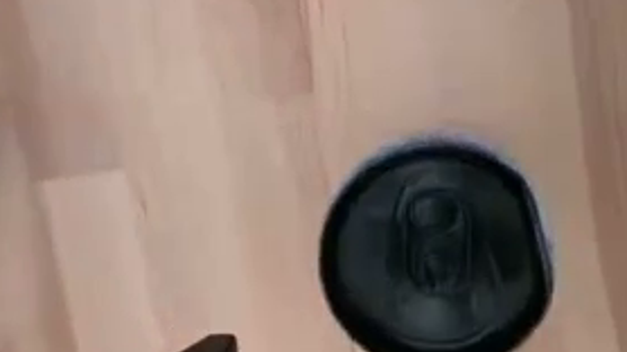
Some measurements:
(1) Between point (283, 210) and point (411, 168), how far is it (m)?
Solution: ~0.171 m
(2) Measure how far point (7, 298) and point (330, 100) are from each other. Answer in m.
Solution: ~0.182 m
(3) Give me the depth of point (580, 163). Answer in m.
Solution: ~0.304 m
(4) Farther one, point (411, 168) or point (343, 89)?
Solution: Point (343, 89)
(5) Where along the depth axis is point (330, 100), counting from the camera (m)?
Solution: ~0.322 m
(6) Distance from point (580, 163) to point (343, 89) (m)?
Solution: ~0.107 m
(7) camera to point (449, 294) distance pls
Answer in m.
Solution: ~0.165 m
